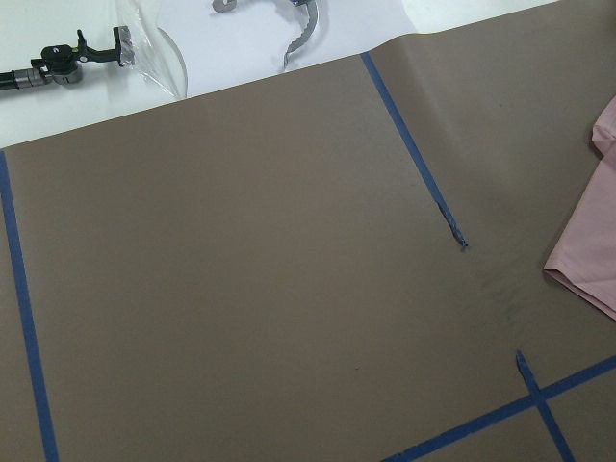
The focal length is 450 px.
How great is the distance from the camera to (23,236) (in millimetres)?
418

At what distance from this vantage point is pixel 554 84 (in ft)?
1.71

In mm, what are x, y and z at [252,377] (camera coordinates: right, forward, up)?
(-49, 391, -126)

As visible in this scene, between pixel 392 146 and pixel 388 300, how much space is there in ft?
0.55

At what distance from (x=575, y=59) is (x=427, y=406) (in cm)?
44.4

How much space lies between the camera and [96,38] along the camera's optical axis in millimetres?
540

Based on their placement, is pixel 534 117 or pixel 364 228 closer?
pixel 364 228

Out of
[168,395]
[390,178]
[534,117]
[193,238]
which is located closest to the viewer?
[168,395]

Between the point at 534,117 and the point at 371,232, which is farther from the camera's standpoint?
the point at 534,117

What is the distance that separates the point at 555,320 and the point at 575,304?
28 millimetres

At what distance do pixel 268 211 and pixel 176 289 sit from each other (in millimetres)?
114

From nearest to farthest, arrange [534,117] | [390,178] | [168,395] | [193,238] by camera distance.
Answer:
[168,395] → [193,238] → [390,178] → [534,117]

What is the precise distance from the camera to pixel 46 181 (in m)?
0.44

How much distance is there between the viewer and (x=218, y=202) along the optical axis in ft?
1.45

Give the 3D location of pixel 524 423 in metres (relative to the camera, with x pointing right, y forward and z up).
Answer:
(0.189, 0.392, -0.167)

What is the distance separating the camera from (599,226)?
46.2 centimetres

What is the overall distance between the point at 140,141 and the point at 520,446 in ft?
1.50

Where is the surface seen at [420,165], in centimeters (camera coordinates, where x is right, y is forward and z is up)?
(11.8, 47.3, 7.2)

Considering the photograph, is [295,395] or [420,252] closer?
[295,395]

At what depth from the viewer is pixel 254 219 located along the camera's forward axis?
43.9 cm

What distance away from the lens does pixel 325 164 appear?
1.527 feet

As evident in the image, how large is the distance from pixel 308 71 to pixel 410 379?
0.34 meters

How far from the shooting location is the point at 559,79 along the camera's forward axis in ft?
1.72
